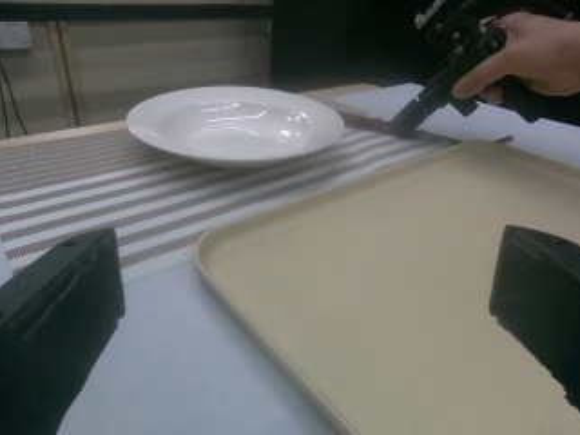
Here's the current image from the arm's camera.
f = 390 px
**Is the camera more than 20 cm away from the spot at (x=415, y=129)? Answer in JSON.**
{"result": true}

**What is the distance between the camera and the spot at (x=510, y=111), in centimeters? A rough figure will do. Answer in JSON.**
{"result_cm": 61}

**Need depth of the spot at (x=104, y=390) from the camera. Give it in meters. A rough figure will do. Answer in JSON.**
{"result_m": 0.17}

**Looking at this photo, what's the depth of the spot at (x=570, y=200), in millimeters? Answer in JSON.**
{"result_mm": 362}

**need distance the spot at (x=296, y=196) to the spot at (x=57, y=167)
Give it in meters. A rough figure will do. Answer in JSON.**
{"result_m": 0.22}

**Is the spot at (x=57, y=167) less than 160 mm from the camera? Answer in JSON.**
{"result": false}

